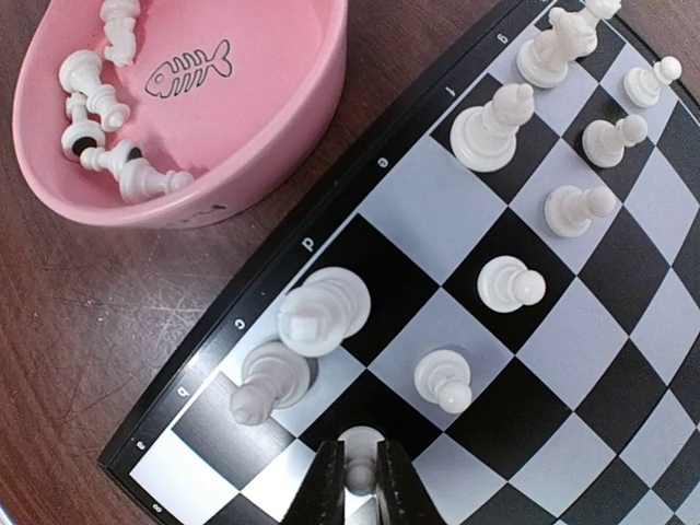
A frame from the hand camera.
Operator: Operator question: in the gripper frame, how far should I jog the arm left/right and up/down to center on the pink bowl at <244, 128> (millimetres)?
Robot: It's 38 mm left and 81 mm up in the gripper's frame.
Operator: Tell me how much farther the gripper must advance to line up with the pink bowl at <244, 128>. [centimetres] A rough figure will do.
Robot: It's 6 cm.
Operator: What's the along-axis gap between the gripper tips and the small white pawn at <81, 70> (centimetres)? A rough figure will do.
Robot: Around 6 cm to go.
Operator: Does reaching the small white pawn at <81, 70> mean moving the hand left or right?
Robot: Left, no doubt.
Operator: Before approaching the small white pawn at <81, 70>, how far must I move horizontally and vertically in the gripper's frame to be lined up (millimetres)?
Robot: Move 109 mm left and 113 mm up.
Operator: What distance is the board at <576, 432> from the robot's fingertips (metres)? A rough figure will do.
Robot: Roughly 0.07 m.
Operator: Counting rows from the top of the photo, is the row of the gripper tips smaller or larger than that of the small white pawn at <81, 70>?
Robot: The row number is larger for the gripper tips.
